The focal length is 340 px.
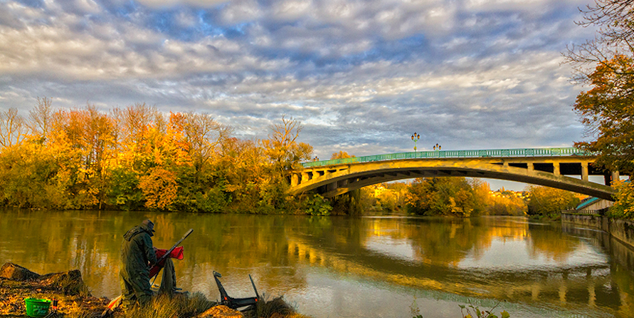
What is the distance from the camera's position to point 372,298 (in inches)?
278

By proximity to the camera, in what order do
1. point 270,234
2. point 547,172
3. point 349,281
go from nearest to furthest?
point 349,281 < point 270,234 < point 547,172

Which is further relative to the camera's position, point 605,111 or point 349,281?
point 605,111

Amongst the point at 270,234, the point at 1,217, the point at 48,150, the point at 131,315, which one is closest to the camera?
the point at 131,315

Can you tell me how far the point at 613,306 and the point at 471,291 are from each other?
274 cm

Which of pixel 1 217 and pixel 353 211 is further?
pixel 353 211

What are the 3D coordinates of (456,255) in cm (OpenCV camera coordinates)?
(558, 387, 1376)

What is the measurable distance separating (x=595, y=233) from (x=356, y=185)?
83.5 ft

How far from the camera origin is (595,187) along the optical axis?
2586cm

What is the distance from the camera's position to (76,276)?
607cm

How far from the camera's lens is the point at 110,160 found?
118 ft

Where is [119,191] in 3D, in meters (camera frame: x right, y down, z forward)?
(-20.78, 3.41, 35.22)

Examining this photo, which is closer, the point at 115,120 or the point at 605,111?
the point at 605,111

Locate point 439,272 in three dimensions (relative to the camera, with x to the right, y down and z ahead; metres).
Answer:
(3.58, 3.33, 10.05)

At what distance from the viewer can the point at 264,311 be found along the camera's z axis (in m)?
4.83

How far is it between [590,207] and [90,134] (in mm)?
60586

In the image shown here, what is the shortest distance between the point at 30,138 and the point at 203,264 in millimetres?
35902

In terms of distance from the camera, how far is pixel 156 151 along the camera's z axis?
115 feet

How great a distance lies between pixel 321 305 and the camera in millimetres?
6438

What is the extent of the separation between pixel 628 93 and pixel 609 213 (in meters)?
15.0

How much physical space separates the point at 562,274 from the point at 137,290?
12252mm

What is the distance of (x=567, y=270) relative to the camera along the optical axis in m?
11.6

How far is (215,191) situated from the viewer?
39460 mm
